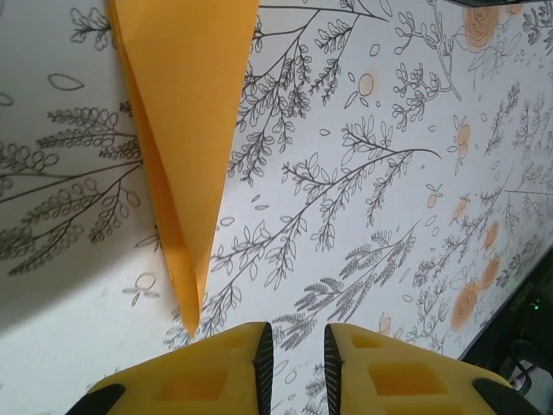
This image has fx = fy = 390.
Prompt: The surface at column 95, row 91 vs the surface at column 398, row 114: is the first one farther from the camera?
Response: no

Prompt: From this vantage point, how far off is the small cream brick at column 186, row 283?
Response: The camera can't see the small cream brick from here.

